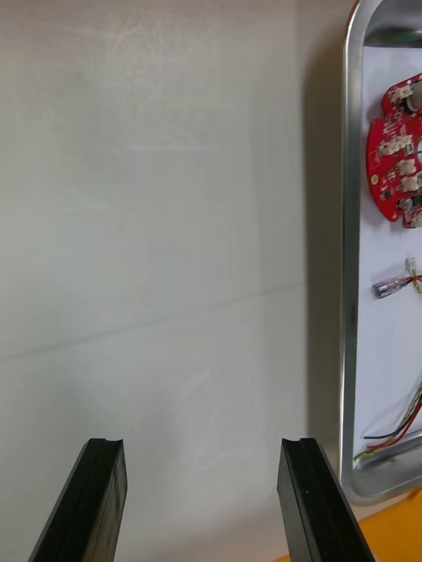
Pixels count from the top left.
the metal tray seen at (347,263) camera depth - 20.7 cm
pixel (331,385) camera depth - 26.3 cm
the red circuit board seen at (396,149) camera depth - 20.9 cm
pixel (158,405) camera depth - 21.9 cm
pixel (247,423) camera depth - 24.7 cm
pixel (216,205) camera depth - 19.8 cm
